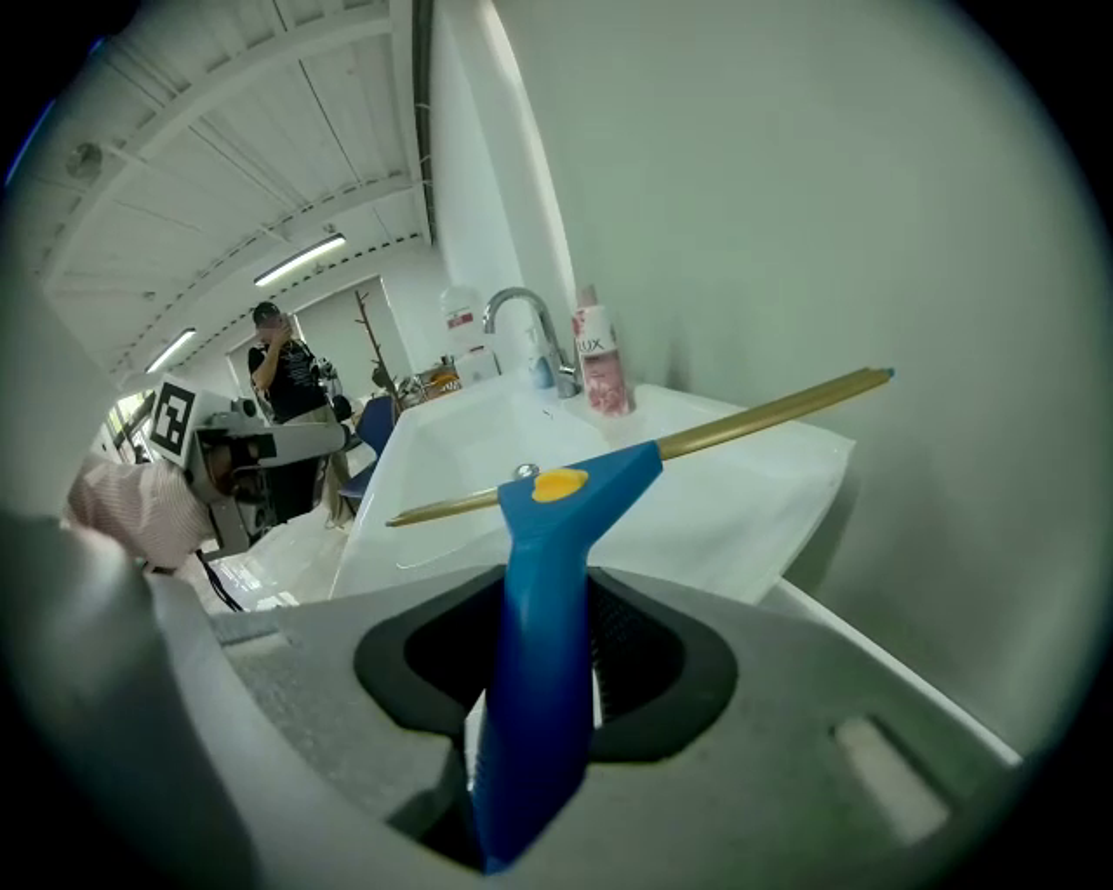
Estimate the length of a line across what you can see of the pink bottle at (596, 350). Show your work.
Physical span ≈ 20.6 cm
Edges: (582, 289), (612, 416)
Apparent span = √((612 − 582)² + (416 − 289)²) = 130 px
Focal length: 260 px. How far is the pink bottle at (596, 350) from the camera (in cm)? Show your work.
Depth = focal length × physical span ÷ apparent span = 260 × 20.6 ÷ 130 = 41.2 cm
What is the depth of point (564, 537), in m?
0.10
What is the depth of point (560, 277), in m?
0.74
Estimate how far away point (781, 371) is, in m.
0.30
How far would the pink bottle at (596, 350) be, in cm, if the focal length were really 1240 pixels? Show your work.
Depth = focal length × physical span ÷ apparent span = 1240 × 20.6 ÷ 130 = 196.5 cm
